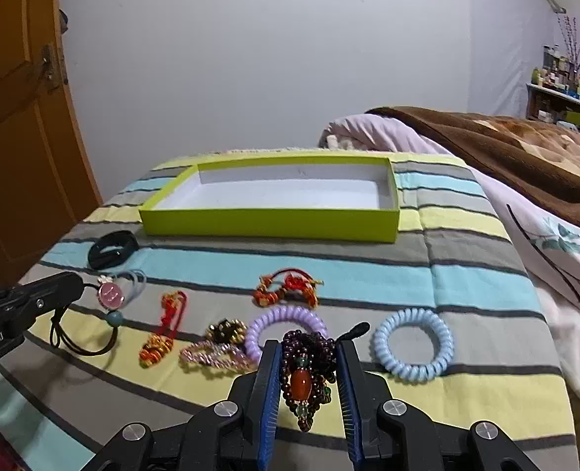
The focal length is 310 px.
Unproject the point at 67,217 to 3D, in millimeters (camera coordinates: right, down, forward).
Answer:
(-890, -102, 983)

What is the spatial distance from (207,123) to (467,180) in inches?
46.68

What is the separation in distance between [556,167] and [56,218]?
1604 mm

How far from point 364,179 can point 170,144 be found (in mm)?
1159

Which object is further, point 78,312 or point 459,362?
point 78,312

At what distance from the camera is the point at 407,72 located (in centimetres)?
137.1

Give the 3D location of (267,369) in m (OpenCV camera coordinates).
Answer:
(-0.008, 0.043, 0.092)

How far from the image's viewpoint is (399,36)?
1.254 meters

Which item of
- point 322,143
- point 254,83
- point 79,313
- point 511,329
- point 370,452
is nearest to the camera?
point 370,452

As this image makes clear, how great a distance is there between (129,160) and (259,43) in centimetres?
78.6

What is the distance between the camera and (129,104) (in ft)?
3.730

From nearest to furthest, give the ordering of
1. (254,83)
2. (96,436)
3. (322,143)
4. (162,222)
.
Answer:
(96,436), (162,222), (322,143), (254,83)

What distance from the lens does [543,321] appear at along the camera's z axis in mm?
166

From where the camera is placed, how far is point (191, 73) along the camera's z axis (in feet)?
3.775

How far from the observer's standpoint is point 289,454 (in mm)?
126

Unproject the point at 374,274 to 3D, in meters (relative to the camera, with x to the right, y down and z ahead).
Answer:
(0.067, 0.031, 0.236)

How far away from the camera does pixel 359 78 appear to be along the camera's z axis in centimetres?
134.0

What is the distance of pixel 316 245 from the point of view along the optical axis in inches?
10.96

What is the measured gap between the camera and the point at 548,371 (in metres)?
0.130

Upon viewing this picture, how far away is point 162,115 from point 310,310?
1308mm

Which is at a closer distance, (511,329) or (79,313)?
(511,329)

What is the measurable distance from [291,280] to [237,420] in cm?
15.5
